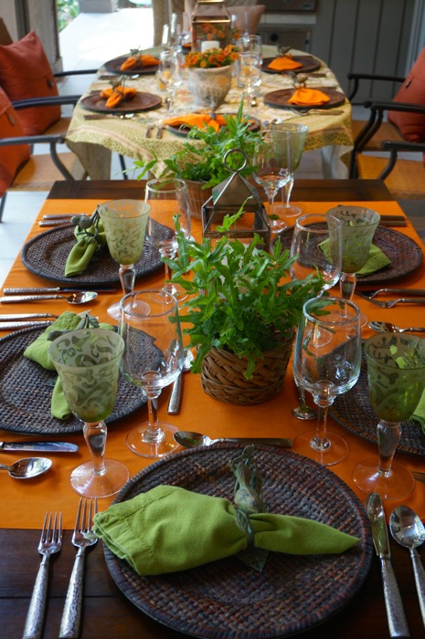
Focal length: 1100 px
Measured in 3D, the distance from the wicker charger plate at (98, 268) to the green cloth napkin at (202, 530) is 3 feet.
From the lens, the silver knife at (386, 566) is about 5 feet away.
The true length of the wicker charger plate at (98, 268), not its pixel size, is 1 foot.
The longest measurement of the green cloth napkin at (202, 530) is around 1 foot.
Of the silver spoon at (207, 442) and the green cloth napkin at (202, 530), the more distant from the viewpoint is the silver spoon.
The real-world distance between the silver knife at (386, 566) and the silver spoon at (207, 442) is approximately 1 foot.
